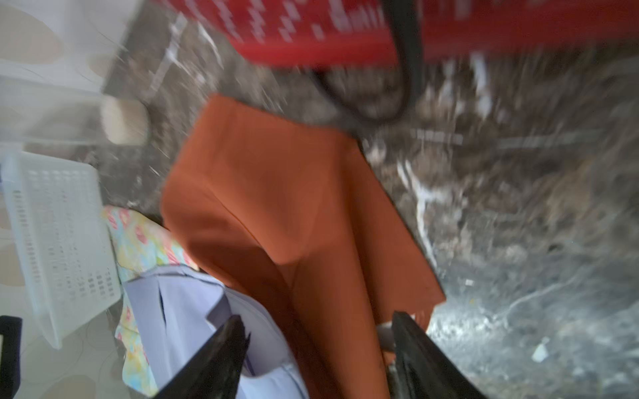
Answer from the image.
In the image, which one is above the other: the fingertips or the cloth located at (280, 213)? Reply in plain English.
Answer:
In the image, the cloth located at (280, 213) is above the fingertips.
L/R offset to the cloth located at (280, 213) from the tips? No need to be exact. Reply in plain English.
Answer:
Measured left/right from the fingertips, the cloth located at (280, 213) sits 3 centimeters left.
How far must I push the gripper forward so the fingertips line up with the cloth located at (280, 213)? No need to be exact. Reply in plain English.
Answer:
Counting only the direction the gripper points, the cloth located at (280, 213) is ahead of the jaw tips by 9 centimeters.
